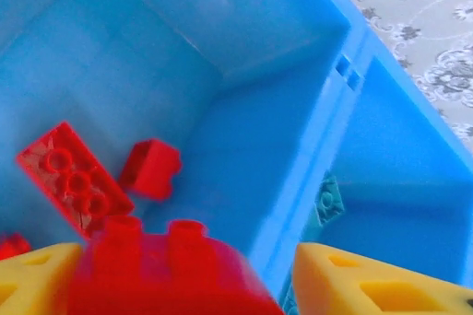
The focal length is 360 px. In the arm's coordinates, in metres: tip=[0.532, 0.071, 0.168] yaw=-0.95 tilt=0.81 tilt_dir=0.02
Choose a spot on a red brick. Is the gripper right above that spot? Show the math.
Red brick: pixel (161, 294)
Where the gripper would land: (188, 263)
Gap right in the image ≈ -0.019 m
Gap up in the image ≈ 0.000 m
Image right, in the arm's axes = (cos(yaw), sin(yaw)) = (cos(-0.95), sin(-0.95)) = (0.582, -0.813)
Image up, in the arm's axes = (-sin(yaw), cos(yaw)) = (0.813, 0.582)
Move = gap right × image right + gap up × image up = -0.019 × (0.582, -0.813) + 0.000 × (0.813, 0.582) = (-0.011, 0.015) m
New position = tip + move = (0.532, 0.071) + (-0.011, 0.015) = (0.521, 0.086) m
Distance to move = √((-0.011)² + 0.015²) = 0.019 m
Lined up (within 0.02 m)? 0.019 < 0.02, so yes
